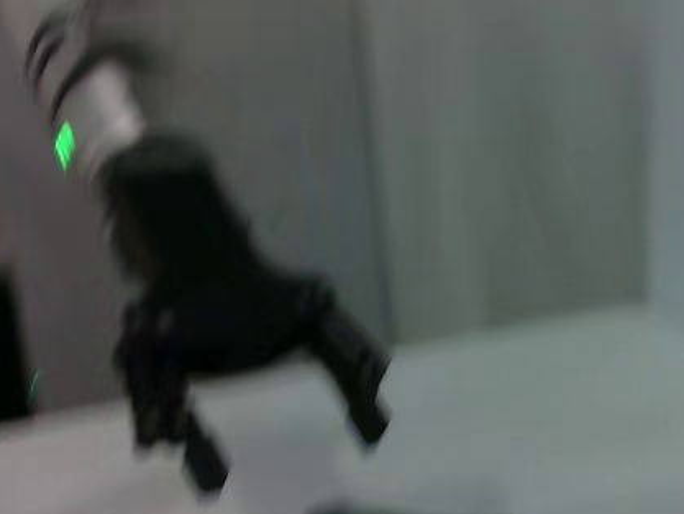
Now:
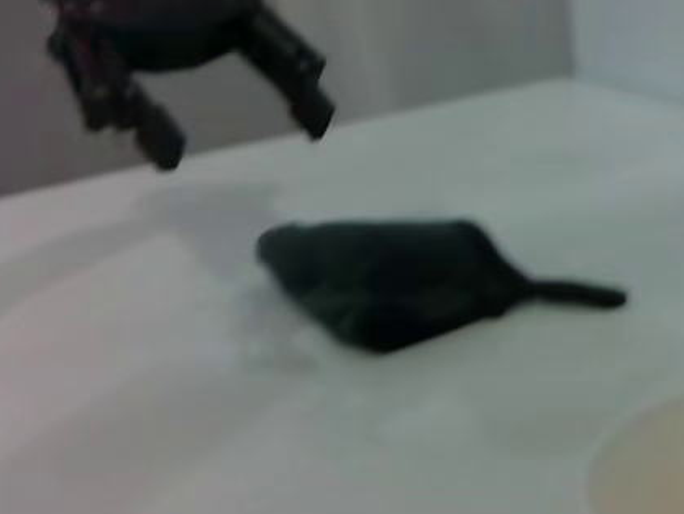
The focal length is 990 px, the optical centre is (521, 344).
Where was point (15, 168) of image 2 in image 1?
[109, 331]
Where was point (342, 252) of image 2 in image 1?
out of view
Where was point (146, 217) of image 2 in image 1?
hidden
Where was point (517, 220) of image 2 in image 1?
[566, 502]
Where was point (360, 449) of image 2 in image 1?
out of view
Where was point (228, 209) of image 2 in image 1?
[284, 457]
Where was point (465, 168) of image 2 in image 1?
[521, 425]
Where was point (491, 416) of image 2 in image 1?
out of view
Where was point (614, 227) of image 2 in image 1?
out of view
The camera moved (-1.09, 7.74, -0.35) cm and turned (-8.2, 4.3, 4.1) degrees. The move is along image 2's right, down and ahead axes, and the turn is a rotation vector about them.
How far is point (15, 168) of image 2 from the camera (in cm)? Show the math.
Same point in image 1: (109, 331)
Lens distortion: too large to triangulate
Depth by eye ≈ 156.6 cm
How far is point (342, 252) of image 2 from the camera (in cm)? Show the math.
Same point in image 1: out of view, so can't triangulate
Depth by eye ≈ 44.9 cm
